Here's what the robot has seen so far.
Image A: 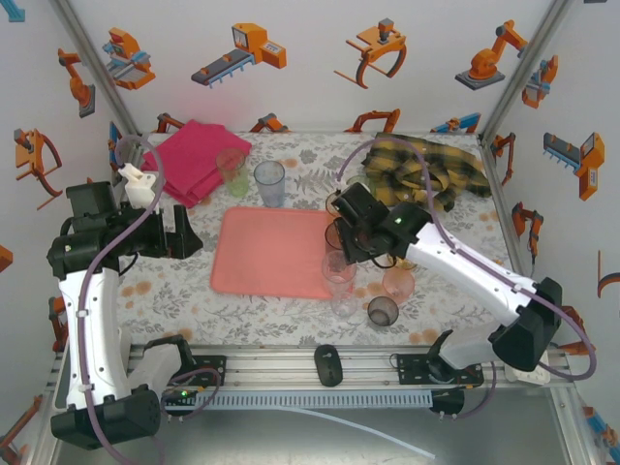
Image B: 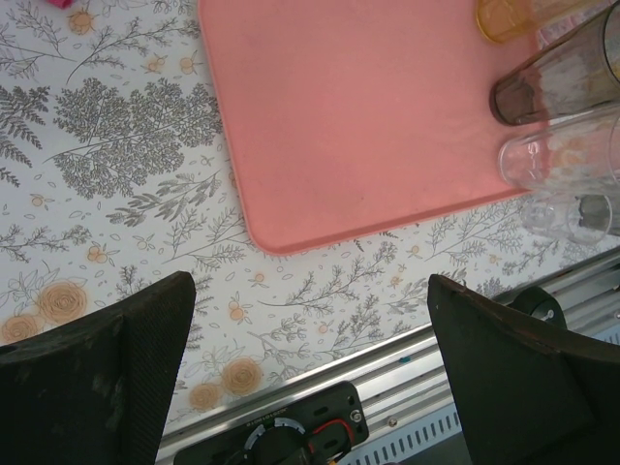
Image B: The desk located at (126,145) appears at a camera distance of 0.347m.
